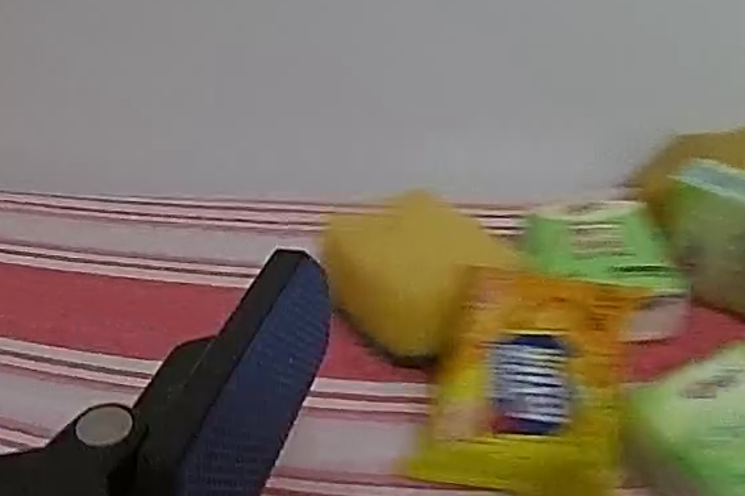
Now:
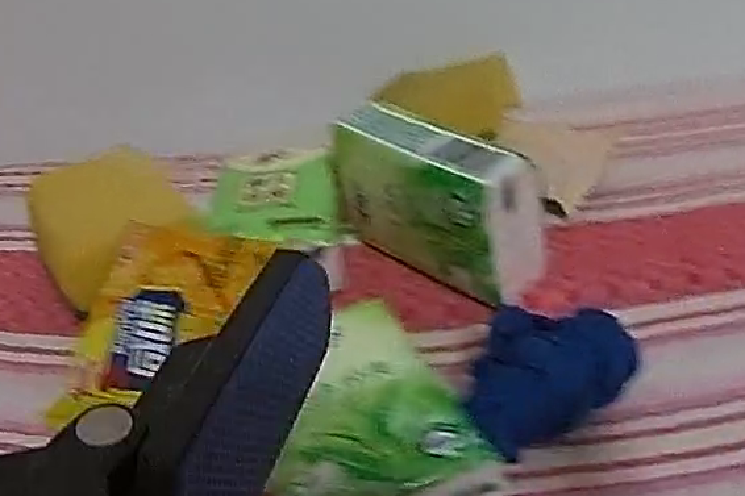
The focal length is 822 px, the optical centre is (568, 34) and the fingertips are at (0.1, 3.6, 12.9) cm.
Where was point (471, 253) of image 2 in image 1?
out of view
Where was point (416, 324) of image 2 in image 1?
out of view
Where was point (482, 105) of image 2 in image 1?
out of view
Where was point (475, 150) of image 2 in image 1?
out of view
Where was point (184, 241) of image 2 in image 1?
[551, 287]
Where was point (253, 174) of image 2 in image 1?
[571, 224]
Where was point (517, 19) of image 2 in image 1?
out of view
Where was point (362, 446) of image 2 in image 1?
out of view
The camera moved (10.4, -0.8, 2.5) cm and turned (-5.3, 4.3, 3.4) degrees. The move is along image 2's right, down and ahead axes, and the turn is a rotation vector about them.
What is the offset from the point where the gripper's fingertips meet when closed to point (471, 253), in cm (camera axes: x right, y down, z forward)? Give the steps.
Same point in image 1: out of view, so can't triangulate
Estimated depth ≈ 26.4 cm
Right of the camera ≈ -3.2 cm
Down from the camera ≈ 7.3 cm
Offset = (right, down, depth) - fingertips = (-3.2, 7.3, 26.4) - (0.1, 3.6, 12.9) = (-3.3, 3.7, 13.5) cm
Between the fingers? no
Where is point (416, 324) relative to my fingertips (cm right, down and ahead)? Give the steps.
Same point in image 1: out of view, so can't triangulate
Estimated depth ≈ 26.6 cm
Right of the camera ≈ -5.2 cm
Down from the camera ≈ 10.0 cm
Offset = (right, down, depth) - fingertips = (-5.2, 10.0, 26.6) - (0.1, 3.6, 12.9) = (-5.3, 6.4, 13.7) cm
Between the fingers? no
